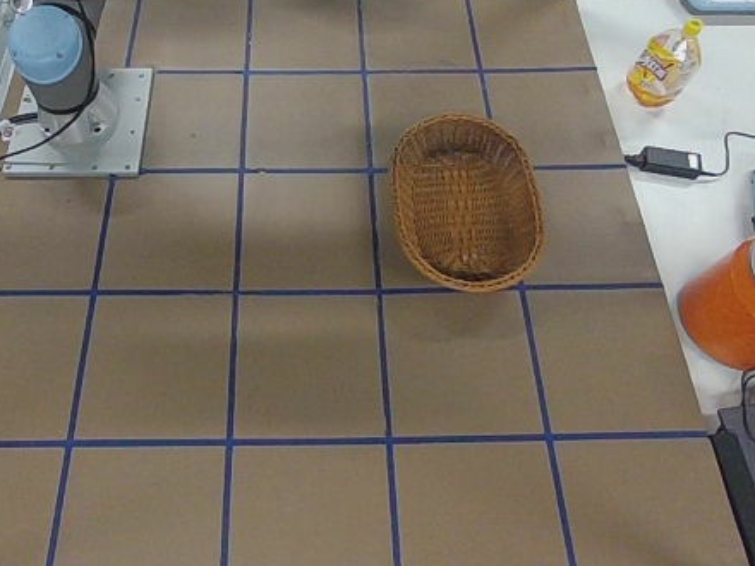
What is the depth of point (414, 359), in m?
1.004
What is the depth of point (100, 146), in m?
1.192
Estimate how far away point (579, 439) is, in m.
0.943
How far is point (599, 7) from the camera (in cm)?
149.5
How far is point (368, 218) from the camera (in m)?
1.129
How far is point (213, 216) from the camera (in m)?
1.133
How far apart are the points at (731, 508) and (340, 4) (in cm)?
113.0
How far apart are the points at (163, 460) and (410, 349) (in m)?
0.412
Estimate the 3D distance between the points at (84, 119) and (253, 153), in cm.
31.1
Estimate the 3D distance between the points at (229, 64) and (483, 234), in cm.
61.4
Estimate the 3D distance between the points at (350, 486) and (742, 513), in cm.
54.9
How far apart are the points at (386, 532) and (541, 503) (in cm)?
22.5
